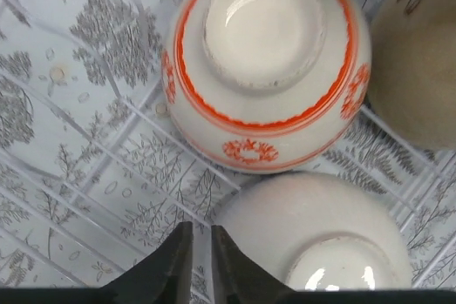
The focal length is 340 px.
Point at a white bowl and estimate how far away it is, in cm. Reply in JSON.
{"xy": [266, 56], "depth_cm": 13.7}
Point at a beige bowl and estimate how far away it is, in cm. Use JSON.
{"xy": [429, 91], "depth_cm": 18.2}
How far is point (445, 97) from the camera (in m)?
0.18
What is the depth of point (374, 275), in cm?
15.4
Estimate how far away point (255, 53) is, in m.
0.14
